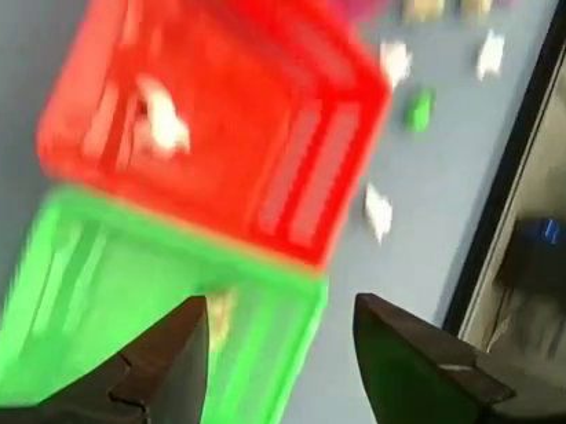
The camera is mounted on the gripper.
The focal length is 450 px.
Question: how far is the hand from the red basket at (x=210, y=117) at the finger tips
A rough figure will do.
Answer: ~6 inches

